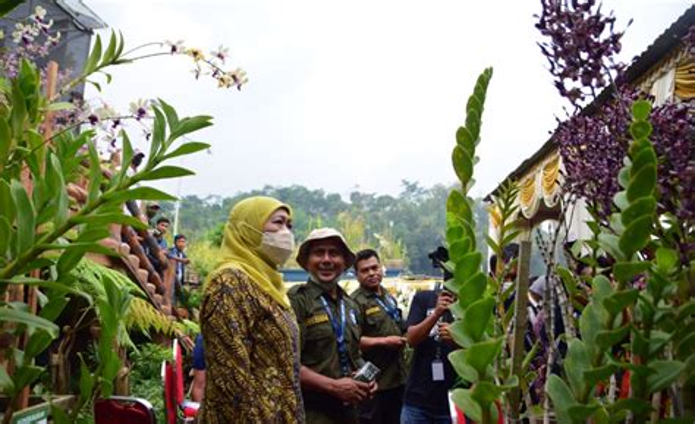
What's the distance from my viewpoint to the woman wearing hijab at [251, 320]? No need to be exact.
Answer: 4.2 m
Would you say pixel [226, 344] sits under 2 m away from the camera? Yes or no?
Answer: no
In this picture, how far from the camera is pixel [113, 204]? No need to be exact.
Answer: 2.5 m
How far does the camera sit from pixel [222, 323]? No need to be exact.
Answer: 4.1 m
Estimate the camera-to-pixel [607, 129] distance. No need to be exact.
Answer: 2.6 m
